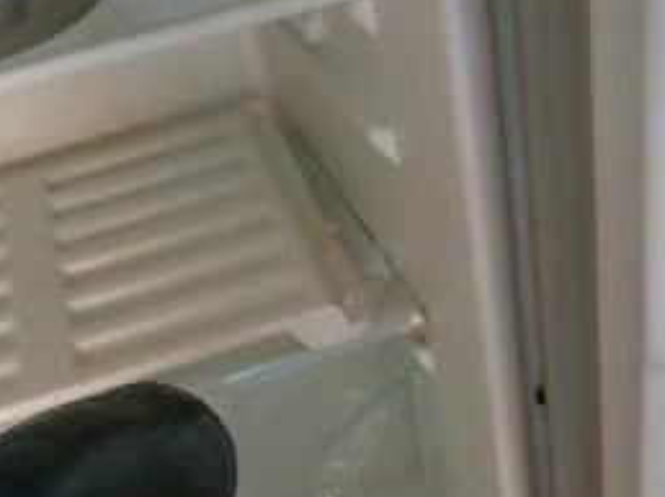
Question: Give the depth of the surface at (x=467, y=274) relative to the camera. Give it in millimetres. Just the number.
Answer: 413

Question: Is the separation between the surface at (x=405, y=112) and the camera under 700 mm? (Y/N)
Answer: Y

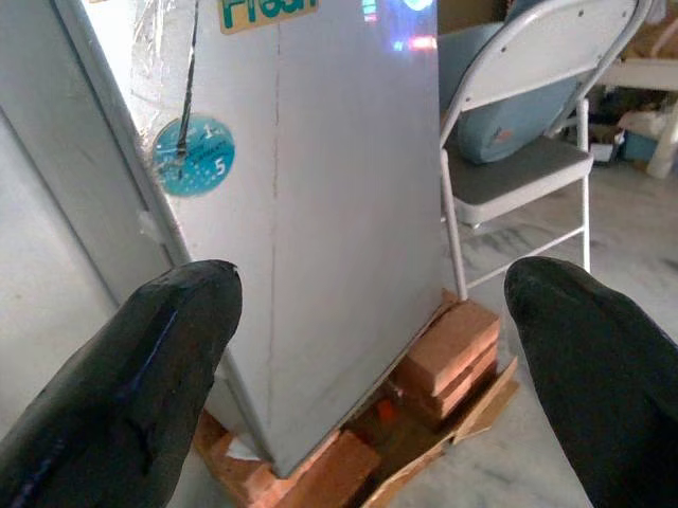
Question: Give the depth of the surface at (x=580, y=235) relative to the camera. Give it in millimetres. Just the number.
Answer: 1271

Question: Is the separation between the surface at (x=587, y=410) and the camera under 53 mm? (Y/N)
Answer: N

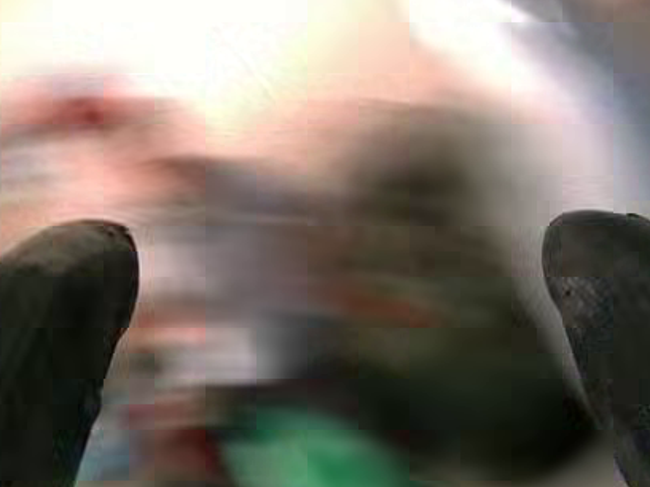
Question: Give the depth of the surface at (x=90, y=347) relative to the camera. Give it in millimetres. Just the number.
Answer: 81

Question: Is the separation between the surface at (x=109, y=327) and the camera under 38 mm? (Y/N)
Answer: N

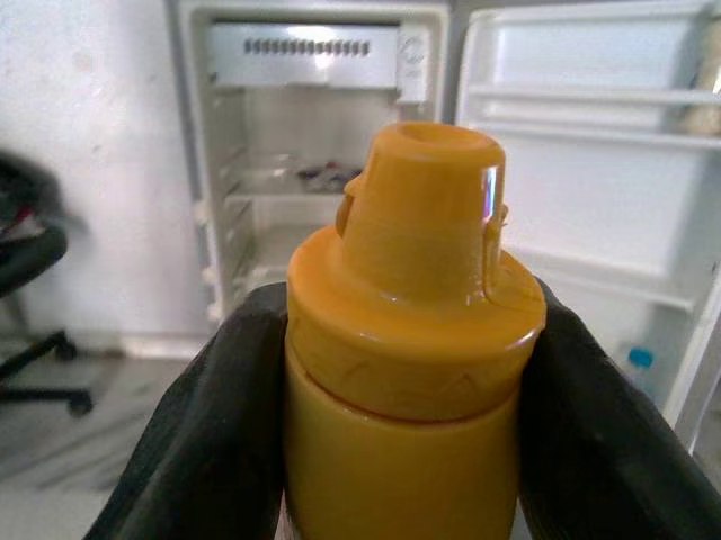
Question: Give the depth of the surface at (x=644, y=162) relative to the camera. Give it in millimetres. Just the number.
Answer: 544

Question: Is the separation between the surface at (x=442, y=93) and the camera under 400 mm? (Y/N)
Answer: N

